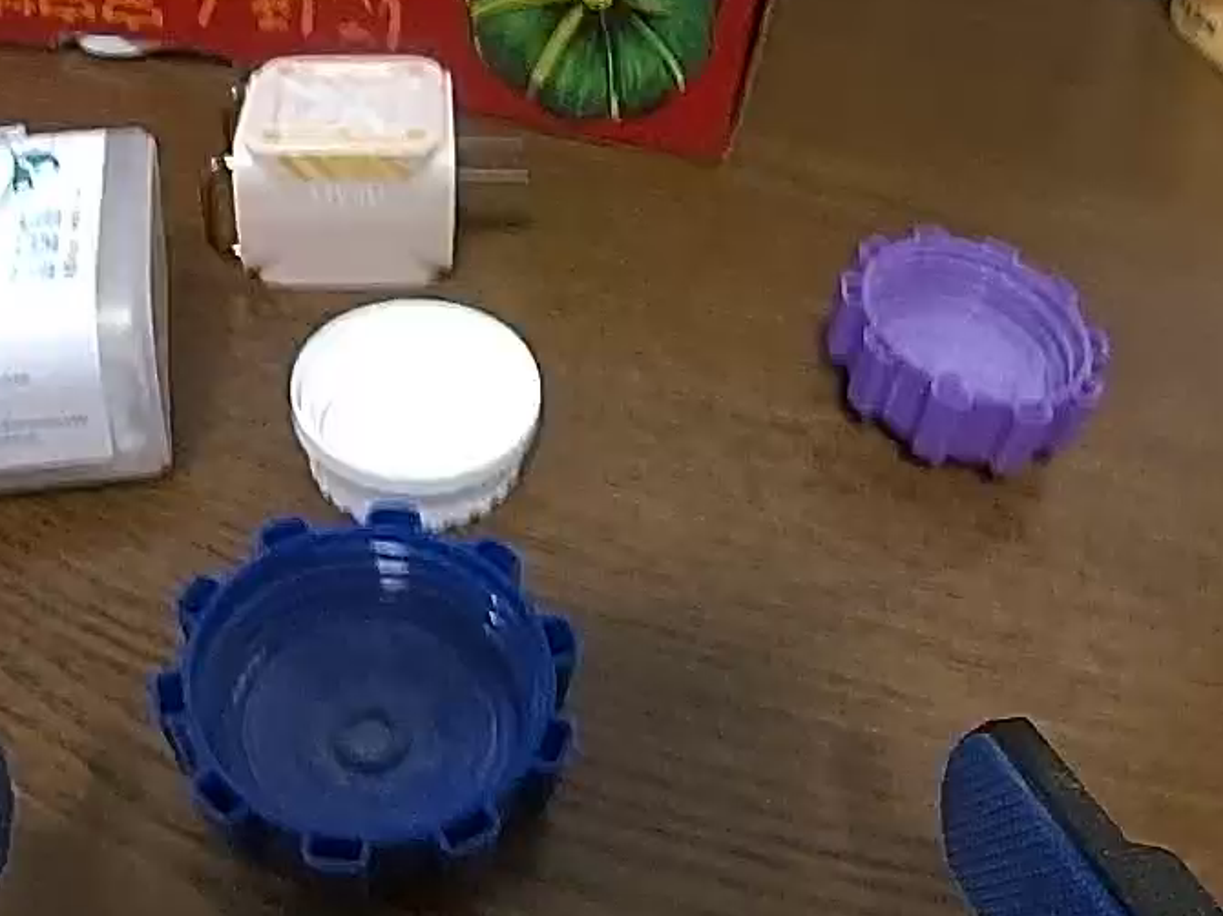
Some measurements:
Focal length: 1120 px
Query: With the blue ridged cap at (360, 707) as the fixed target, is the white cap at (409, 395) moved down or up in the image?
Result: down
Query: Is the width of the blue ridged cap at (360, 707) shorter than 9 centimetres? Reply YES or NO.
Result: YES
Query: Centring the white cap at (409, 395) horizontally in the frame: does it need to travel right or left?
Result: right
